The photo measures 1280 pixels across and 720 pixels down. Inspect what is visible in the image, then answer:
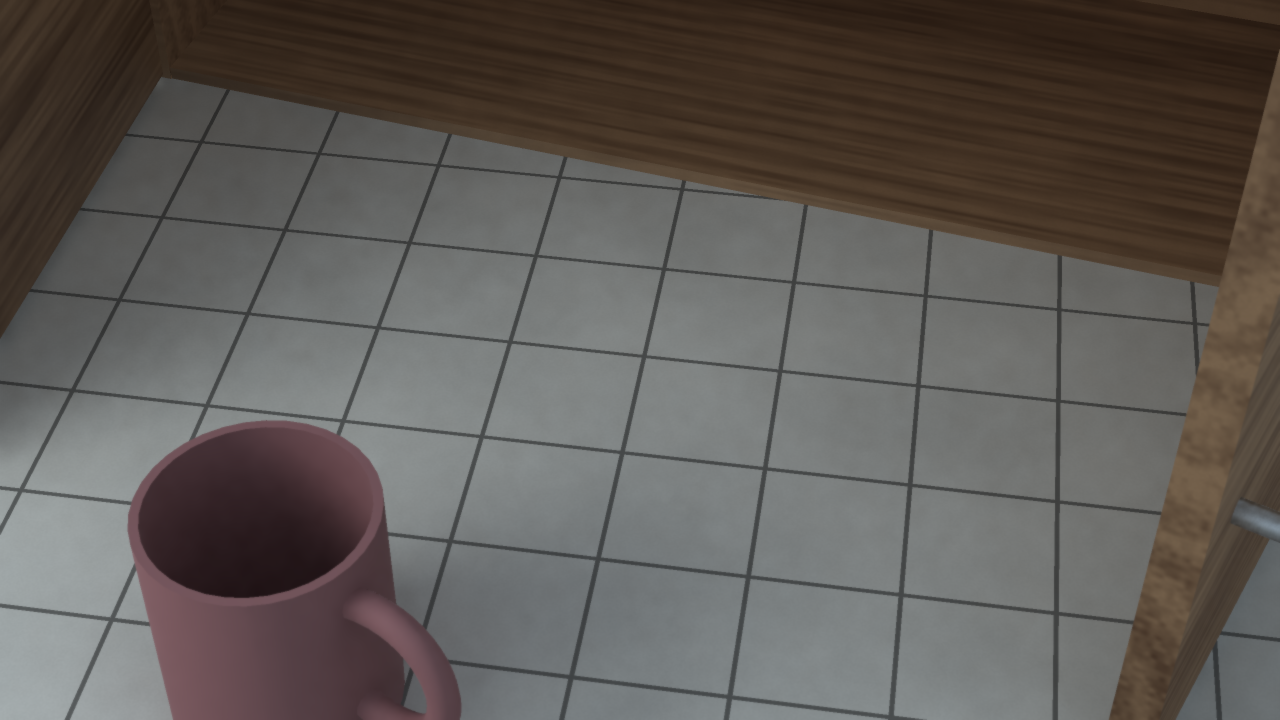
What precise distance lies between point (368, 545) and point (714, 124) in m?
0.332

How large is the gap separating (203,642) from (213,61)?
1.246ft

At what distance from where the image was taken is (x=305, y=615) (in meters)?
0.578

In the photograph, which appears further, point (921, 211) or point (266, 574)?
point (921, 211)

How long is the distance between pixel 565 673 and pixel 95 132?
32.3cm

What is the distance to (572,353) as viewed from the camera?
766 millimetres

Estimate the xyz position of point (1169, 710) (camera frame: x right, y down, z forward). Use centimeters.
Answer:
(15.7, 10.4, 61.4)

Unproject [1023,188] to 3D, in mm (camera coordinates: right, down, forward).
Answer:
(154, -69, 831)

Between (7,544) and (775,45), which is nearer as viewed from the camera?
(7,544)

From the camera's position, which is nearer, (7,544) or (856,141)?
(7,544)

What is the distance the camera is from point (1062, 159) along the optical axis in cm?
84.5

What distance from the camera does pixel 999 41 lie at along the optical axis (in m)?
0.907

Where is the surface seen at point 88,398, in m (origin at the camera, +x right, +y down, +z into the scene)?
(-0.200, 0.014, 0.748)

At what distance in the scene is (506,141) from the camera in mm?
859

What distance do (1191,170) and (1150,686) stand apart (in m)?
0.310

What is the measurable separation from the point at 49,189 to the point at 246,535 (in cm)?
21.4

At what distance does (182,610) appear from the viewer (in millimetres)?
577

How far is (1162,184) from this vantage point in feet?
2.732

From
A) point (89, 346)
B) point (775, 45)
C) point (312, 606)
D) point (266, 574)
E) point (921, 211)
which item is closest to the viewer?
point (312, 606)

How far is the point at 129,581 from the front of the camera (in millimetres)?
684

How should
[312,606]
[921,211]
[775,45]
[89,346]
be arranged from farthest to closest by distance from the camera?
1. [775,45]
2. [921,211]
3. [89,346]
4. [312,606]

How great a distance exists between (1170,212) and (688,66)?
0.214 metres

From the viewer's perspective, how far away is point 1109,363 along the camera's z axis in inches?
30.04
